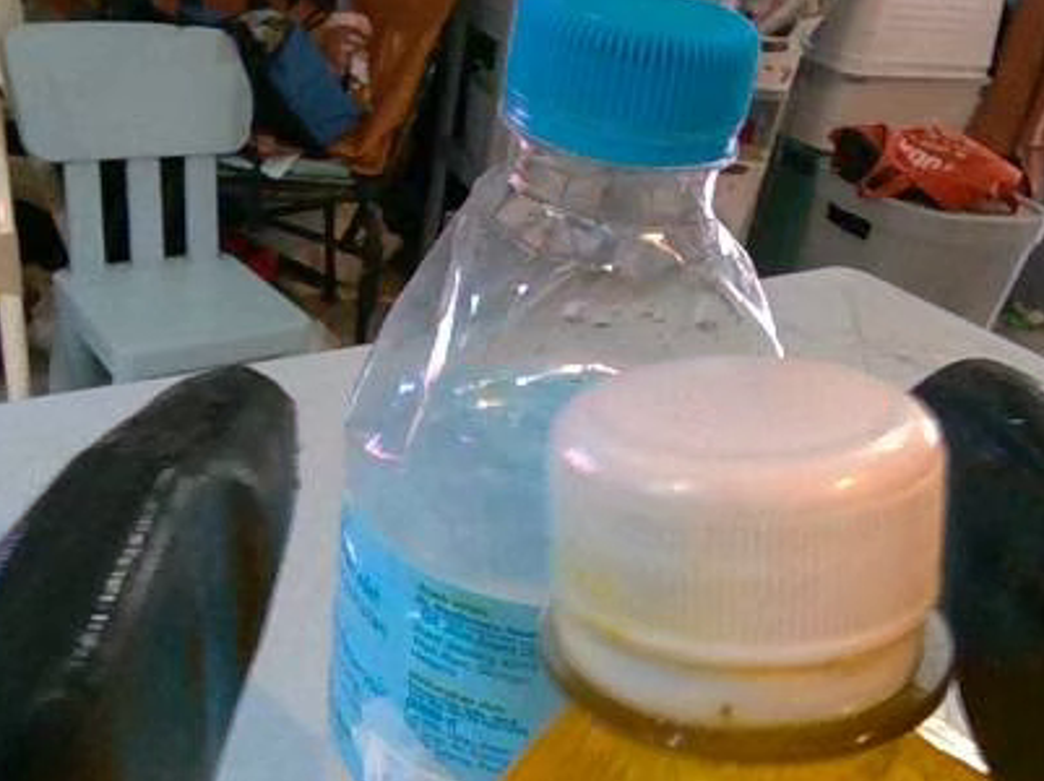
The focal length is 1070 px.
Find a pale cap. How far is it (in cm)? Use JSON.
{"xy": [745, 506], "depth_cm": 6.9}
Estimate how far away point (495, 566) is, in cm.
14.4
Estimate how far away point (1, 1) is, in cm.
129.8
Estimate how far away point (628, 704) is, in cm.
7.3
